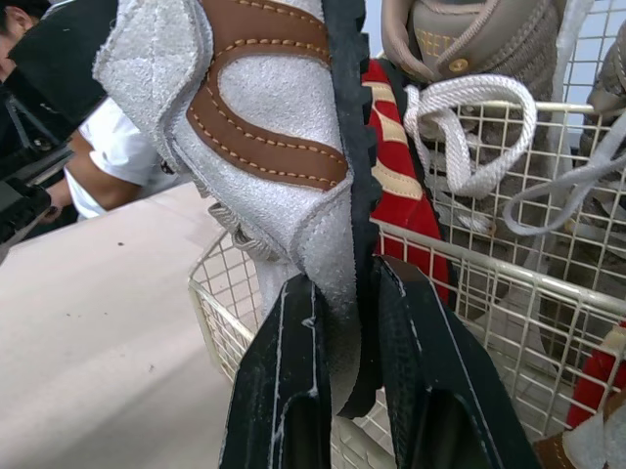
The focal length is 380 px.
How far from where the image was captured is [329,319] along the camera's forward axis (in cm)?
8.9

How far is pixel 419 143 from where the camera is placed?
0.185m

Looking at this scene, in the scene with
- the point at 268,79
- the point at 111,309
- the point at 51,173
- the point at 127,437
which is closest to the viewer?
the point at 268,79

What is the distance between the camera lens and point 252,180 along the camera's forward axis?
0.272 ft

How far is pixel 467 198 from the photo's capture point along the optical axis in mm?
196

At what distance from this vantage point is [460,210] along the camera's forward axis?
0.670 ft

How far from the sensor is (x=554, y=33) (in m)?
0.163

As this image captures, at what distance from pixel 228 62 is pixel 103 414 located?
10.69 inches

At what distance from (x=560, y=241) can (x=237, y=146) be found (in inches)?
6.71

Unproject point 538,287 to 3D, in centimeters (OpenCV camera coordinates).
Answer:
(7.4, 1.7, 12.5)

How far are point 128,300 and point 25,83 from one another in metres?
0.286

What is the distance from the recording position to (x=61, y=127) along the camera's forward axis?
133 mm

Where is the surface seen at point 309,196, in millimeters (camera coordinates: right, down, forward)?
(-1, -8, 81)

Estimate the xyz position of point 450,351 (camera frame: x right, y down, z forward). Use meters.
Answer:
(0.023, 0.019, 0.063)

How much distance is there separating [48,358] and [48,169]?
241 millimetres

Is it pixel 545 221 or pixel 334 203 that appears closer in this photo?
pixel 334 203

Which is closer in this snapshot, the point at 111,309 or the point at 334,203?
the point at 334,203

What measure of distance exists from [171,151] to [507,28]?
0.148m

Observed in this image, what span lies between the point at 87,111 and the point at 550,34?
186 mm

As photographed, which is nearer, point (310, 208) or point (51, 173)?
point (310, 208)

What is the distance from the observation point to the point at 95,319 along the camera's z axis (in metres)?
0.350

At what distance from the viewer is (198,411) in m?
0.253

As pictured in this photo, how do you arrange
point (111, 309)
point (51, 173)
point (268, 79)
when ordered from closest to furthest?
point (268, 79)
point (51, 173)
point (111, 309)
